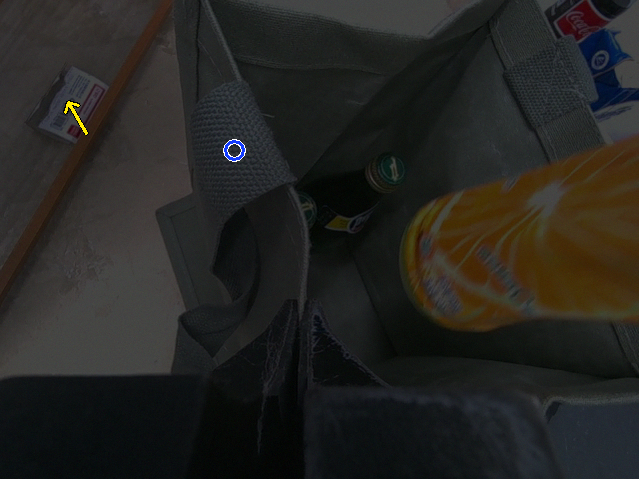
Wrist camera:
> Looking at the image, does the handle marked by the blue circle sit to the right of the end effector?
No.
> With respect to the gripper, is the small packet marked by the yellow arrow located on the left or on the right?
Left.
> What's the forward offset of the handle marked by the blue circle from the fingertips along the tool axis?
27 mm.
